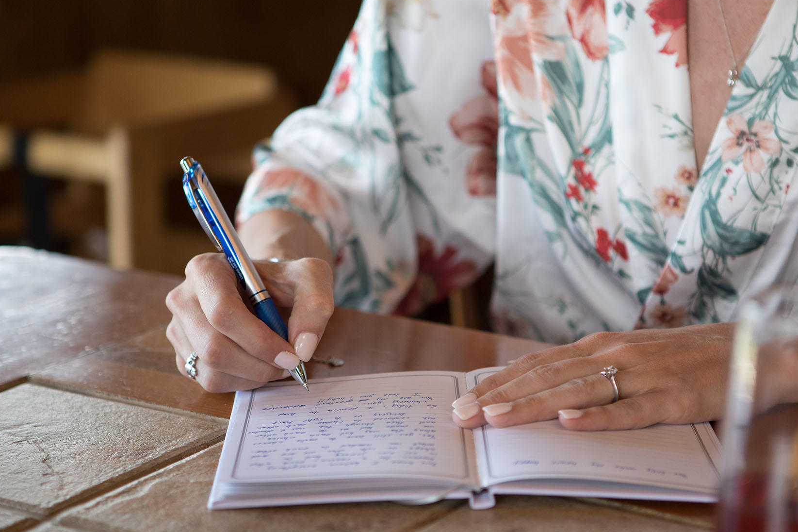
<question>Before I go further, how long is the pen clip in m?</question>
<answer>0.056 metres.</answer>
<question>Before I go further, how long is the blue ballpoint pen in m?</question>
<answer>0.146 metres.</answer>
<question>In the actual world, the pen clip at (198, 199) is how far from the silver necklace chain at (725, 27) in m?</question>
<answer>0.377 metres.</answer>
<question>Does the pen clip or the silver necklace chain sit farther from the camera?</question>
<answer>The silver necklace chain.</answer>
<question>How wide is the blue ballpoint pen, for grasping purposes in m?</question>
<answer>0.011 metres.</answer>
